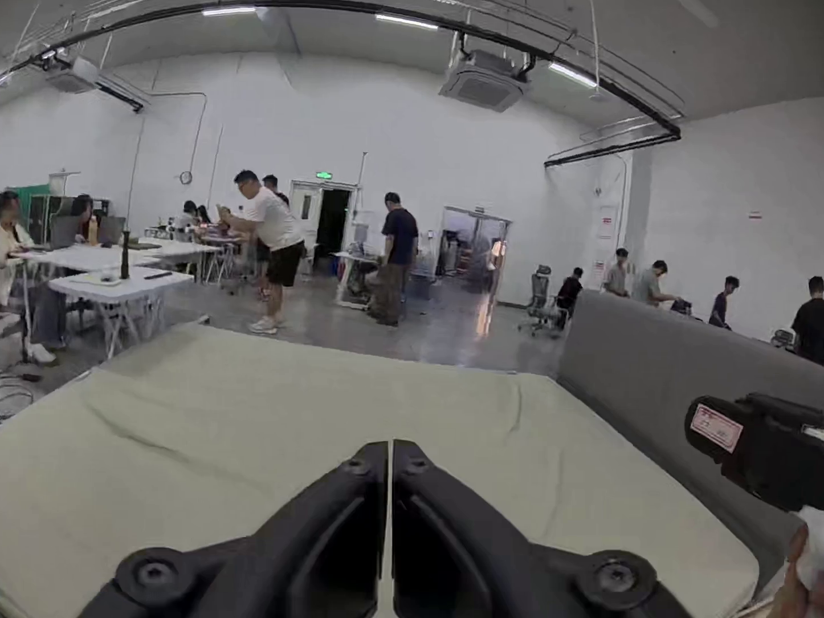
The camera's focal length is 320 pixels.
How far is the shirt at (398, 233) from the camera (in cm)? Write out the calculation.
Actual size ≈ 73.2 cm
Edges: (392, 262), (405, 209)
Apparent size = √((405 - 392)² + (262 - 209)²) = 55 px
Depth = focal length · actual size / apparent size = 320 · 73.2 / 55 = 425.9 cm
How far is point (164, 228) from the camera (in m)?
2.660
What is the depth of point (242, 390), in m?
0.980
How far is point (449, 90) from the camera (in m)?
3.831
